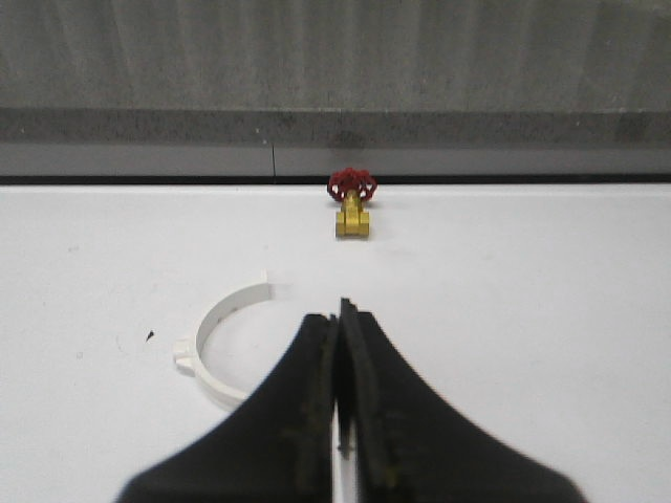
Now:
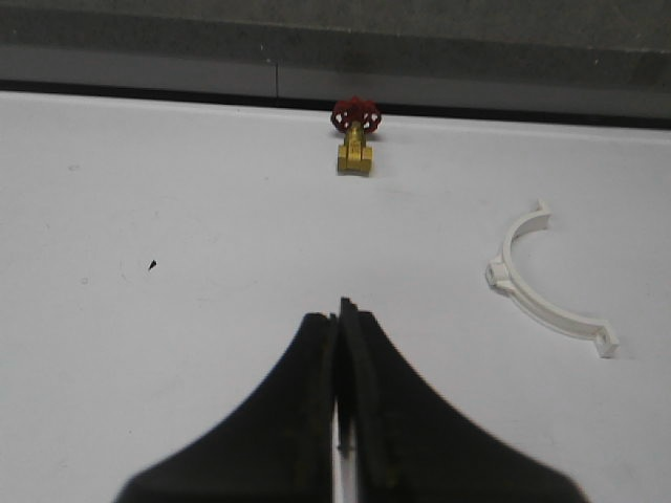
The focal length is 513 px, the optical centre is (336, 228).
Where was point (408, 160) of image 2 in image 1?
[405, 226]
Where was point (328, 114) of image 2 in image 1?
[325, 187]
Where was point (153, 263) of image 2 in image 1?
[151, 334]
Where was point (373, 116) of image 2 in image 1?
[369, 186]
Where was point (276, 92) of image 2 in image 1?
[274, 172]
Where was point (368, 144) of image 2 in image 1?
[365, 210]
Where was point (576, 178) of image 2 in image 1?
[574, 234]
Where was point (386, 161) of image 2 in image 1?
[384, 226]
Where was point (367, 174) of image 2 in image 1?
[366, 238]
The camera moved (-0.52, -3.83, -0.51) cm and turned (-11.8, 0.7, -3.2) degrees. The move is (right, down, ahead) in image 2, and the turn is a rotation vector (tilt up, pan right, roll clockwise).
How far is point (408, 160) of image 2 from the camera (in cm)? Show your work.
Match in image 1: (405, 226)
Lens distortion: small
With the camera's turn undone = (405, 226) rotated by (11.8, -0.7, 3.2) degrees = (403, 123)
Shift in y = 123 - 160 = -37 px
Pixels from centre = 123 - 228 = -105 px
Depth = (focal length * move down - pixels from centre * move ahead) / shift = (513 * (-3.83) - (-105) * (-0.51)) / (-37) = (-1964.79 - 53.55) / (-37) = -2018.34 / (-37) = 54.5 cm
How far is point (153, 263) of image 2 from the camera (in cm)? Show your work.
Match in image 1: (151, 334)
Lens distortion: small
With the camera's turn undone = (151, 334) rotated by (11.8, -0.7, 3.2) degrees = (145, 217)
Shift in y = 217 - 263 = -46 px
Pixels from centre = 217 - 228 = -11 px
Depth = (focal length * move down - pixels from centre * move ahead) / shift = (513 * (-3.83) - (-11) * (-0.51)) / (-46) = (-1964.79 - 5.61) / (-46) = -1970.4 / (-46) = 42.8 cm
